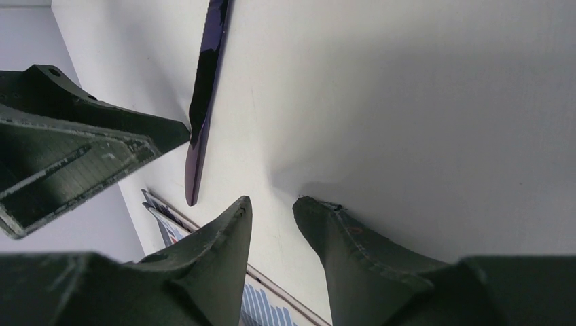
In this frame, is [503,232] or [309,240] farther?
[309,240]

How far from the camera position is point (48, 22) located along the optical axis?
56.6 cm

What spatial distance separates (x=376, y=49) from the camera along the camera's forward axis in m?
0.089

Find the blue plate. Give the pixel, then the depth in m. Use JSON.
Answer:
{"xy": [206, 89], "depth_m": 0.173}

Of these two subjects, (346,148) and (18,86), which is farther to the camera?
(18,86)

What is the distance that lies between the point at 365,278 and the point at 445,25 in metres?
0.065

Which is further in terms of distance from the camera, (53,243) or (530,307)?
(53,243)

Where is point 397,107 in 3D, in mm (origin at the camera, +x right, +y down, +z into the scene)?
(35, -17, 90)

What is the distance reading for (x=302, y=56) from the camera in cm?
11.3

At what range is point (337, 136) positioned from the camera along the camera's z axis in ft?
0.368

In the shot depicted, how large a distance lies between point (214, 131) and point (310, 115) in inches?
3.57

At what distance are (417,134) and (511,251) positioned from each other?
41 mm

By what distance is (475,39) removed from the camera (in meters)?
0.069

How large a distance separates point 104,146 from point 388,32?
14.9cm

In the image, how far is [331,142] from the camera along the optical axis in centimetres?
11.6

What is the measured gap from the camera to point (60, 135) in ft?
0.477

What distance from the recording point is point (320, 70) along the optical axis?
0.108m

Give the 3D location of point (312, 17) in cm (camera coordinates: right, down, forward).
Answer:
(1.0, -5.1, 10.3)
